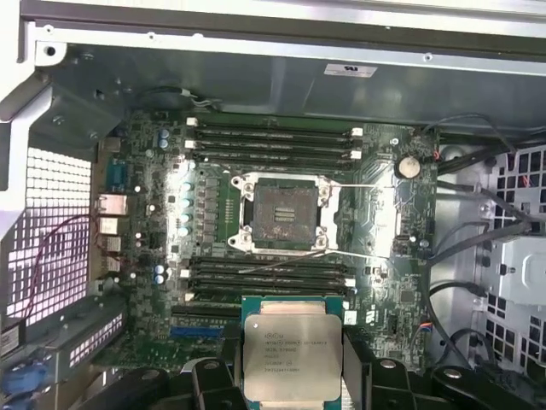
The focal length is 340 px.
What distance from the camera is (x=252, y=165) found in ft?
1.041

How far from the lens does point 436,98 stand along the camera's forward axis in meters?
0.239

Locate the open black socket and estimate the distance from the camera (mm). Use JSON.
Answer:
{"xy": [281, 213], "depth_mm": 317}

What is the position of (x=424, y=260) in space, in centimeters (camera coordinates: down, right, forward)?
(5.0, 14.6, 32.4)

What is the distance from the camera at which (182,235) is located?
31.1cm

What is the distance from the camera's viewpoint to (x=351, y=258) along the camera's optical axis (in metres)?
0.322

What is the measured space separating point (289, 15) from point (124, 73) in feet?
0.641

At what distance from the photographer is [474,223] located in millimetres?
335

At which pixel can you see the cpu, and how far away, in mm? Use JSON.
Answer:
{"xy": [292, 354], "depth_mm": 143}

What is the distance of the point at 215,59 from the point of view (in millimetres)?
191

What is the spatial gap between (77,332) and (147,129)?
0.182 meters

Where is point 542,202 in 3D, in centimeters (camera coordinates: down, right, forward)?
(-0.5, 22.2, 27.5)

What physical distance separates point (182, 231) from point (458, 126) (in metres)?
0.278

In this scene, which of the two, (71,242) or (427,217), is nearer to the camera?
(71,242)

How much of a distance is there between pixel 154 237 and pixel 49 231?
10.0 cm

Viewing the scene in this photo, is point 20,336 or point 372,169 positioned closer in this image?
point 20,336

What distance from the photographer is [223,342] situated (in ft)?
0.425

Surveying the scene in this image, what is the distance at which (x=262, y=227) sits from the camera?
317mm

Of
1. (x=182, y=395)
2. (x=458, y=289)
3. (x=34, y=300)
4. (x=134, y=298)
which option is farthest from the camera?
(x=458, y=289)
